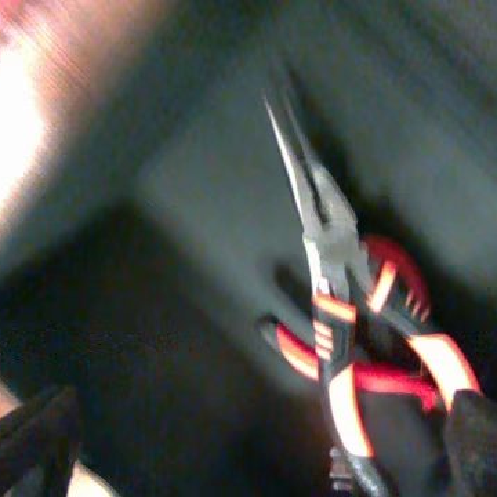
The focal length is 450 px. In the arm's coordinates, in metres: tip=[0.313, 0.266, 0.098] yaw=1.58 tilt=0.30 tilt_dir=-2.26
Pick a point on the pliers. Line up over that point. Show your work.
Pliers: pixel (354, 290)
Spot straight below the gripper: (313, 288)
Offset right in the picture ~ 0.015 m
Offset up in the picture ~ 0.000 m
Picture right, in the arm's axes = (cos(yaw), sin(yaw)) = (cos(1.58), sin(1.58)) = (-0.009, 1.000)
Picture up, in the arm's axes = (-sin(yaw), cos(yaw)) = (-1.000, -0.009)
Move = offset right * picture right + offset up * picture up = 0.015 * (-0.009, 1.000) + 0.000 * (-1.000, -0.009) = (0.000, 0.015) m
Goal = tip + move = (0.313, 0.266) + (0.000, 0.015) = (0.313, 0.281) m
Length of the move = sqrt(0.000**2 + 0.015**2) = 0.015 m
Lined up before the move (within 0.02 m)? 0.015 < 0.02, so yes
